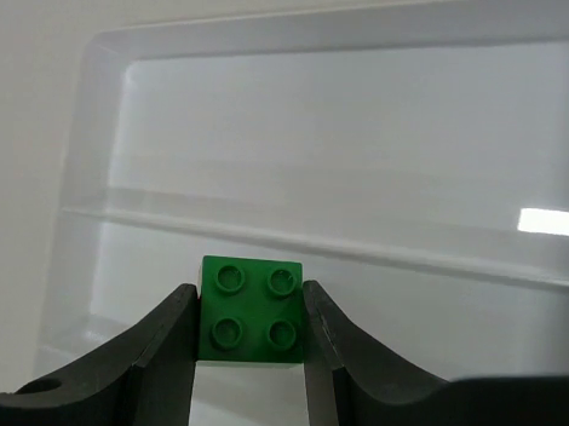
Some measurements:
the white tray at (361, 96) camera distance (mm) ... 235
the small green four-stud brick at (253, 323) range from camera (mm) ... 143
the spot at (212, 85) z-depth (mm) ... 272
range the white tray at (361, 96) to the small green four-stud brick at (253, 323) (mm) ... 136
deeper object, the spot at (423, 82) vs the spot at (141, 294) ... spot at (141, 294)
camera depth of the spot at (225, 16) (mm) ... 276
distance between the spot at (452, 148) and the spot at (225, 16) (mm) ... 150
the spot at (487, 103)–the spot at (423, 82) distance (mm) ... 30
